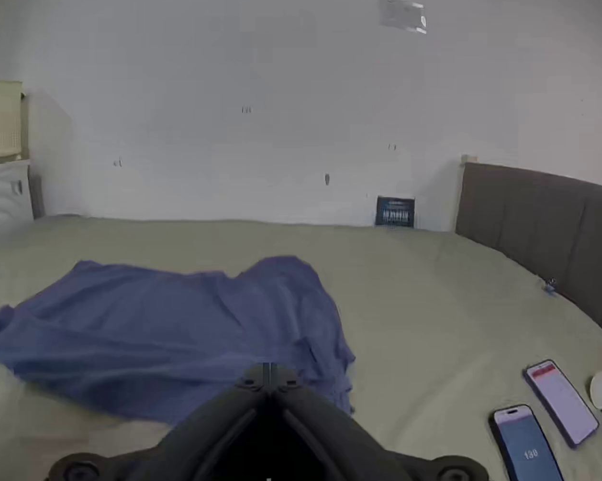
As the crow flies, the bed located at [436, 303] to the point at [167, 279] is five hundred forty-two millimetres.
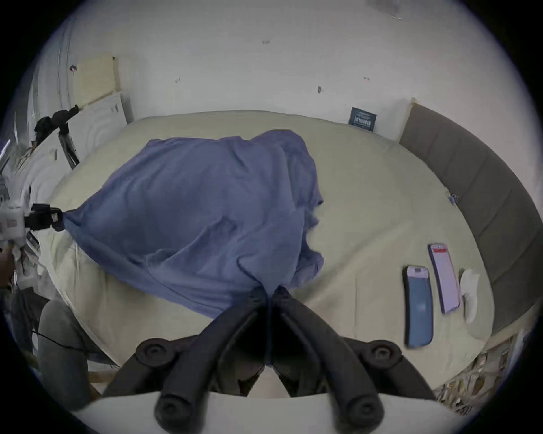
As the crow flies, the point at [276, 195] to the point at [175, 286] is two hundred eleven millimetres.
